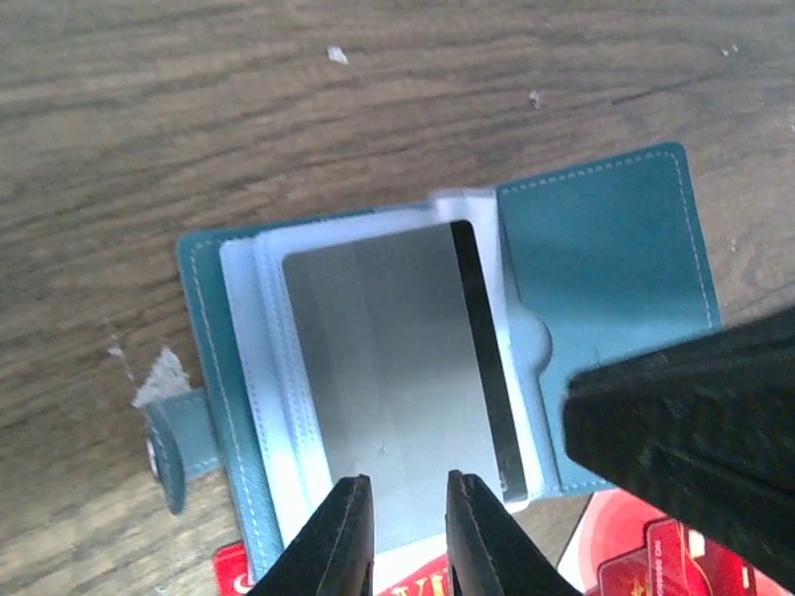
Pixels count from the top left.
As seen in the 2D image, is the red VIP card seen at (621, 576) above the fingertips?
No.
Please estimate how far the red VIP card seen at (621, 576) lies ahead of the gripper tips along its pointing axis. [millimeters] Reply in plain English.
The along-axis distance from the fingertips to the red VIP card seen at (621, 576) works out to 63 mm.
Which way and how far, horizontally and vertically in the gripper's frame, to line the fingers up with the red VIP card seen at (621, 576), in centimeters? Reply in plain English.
Aligning the claw with the red VIP card seen at (621, 576) in the end effector's frame takes 8.0 cm to the right and 9.9 cm down.
